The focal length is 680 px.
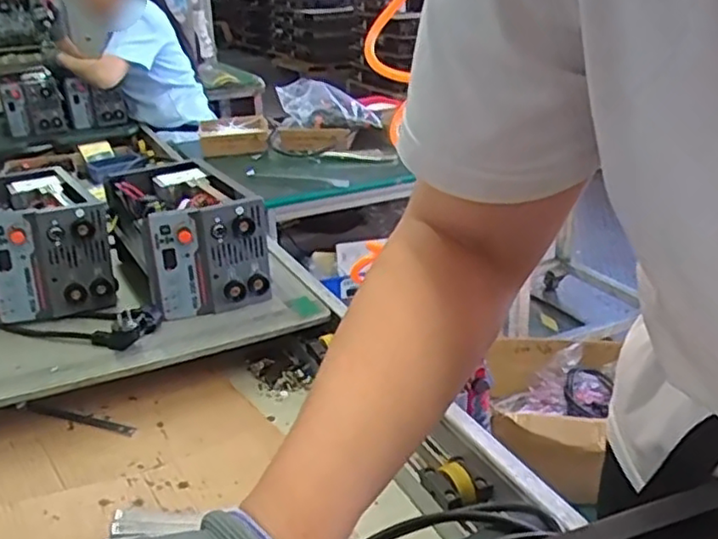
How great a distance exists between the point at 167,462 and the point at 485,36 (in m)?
0.637

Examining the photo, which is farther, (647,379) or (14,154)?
(14,154)

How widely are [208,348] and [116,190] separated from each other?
0.349 m

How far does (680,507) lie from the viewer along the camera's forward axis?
1.207 ft

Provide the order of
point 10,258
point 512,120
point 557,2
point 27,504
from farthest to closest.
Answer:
point 10,258, point 27,504, point 512,120, point 557,2

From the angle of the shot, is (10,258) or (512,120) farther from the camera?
(10,258)

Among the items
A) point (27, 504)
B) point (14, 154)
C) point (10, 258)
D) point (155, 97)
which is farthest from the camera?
point (155, 97)

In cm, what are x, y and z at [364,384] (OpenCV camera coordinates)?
(0.3, 5.6, 33.0)

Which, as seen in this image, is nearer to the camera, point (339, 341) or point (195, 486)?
point (339, 341)

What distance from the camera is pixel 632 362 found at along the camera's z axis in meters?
0.456

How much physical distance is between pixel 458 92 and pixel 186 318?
691 mm

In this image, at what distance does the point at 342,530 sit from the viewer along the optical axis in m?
0.303

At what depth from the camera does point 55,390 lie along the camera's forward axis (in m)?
0.801

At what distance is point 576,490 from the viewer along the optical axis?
4.589 ft

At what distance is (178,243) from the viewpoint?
89.0 cm

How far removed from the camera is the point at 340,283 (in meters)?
1.650

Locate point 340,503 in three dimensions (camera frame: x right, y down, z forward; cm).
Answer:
(-0.9, 10.5, 30.5)

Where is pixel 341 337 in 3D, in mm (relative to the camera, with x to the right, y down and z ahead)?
(-10, 37, 365)

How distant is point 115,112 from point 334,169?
909 mm

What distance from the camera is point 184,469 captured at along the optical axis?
753 millimetres

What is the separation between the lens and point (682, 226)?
258 millimetres

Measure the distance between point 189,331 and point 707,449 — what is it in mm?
667

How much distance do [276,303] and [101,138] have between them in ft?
4.371
